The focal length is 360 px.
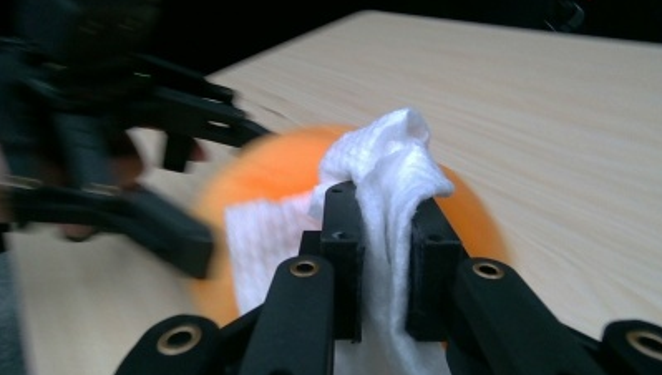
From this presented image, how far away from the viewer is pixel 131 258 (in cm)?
26.4

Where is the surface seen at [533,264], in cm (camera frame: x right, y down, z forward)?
(11.6, 4.4, 20.4)

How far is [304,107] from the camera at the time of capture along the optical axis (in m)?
0.40

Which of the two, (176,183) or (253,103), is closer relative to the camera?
(176,183)

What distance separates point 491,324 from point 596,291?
0.588 feet

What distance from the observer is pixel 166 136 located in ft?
0.67

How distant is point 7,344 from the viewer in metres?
1.06

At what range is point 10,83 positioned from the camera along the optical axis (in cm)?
14.2

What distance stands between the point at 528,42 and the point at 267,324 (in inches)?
20.12

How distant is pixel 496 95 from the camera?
356mm

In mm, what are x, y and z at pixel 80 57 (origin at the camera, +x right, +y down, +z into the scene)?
(-111, -58, 160)

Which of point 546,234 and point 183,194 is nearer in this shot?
point 546,234

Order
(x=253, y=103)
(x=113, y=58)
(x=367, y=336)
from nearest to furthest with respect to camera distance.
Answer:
(x=367, y=336), (x=113, y=58), (x=253, y=103)

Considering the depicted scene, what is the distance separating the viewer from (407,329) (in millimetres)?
78

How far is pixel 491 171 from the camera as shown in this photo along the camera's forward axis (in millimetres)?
270

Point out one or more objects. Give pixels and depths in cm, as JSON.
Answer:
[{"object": "white wipe", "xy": [385, 161], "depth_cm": 9.3}]

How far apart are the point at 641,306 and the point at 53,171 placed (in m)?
0.27

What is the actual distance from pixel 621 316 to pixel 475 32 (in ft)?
1.42
